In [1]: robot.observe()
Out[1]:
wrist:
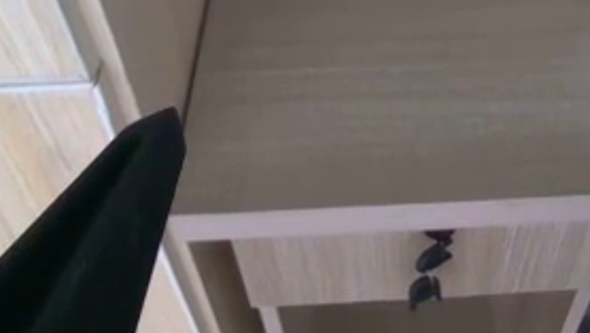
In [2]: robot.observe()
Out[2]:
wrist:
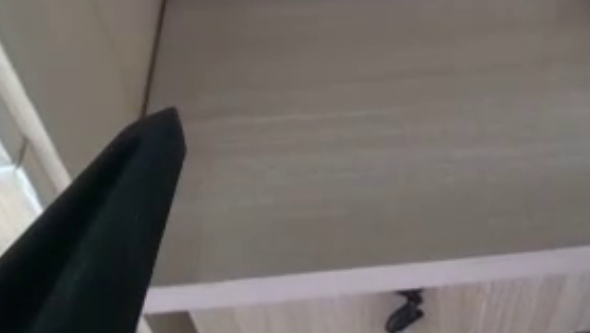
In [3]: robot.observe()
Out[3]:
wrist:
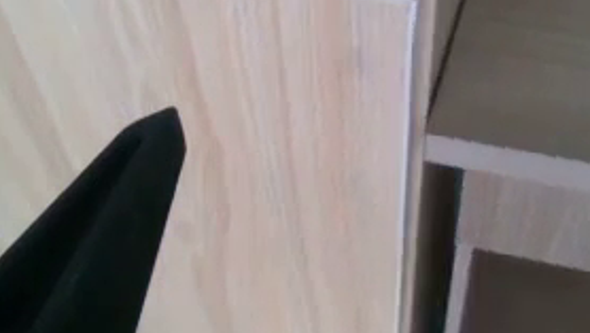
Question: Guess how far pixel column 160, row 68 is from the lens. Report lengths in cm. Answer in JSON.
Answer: {"estimate_cm": 56.3}

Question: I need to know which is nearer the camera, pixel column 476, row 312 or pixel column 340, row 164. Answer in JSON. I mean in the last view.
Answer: {"estimate": "pixel column 340, row 164"}

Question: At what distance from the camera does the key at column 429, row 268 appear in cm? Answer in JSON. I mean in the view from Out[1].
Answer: {"estimate_cm": 48.1}

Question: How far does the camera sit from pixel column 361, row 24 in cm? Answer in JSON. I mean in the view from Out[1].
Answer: {"estimate_cm": 56.7}

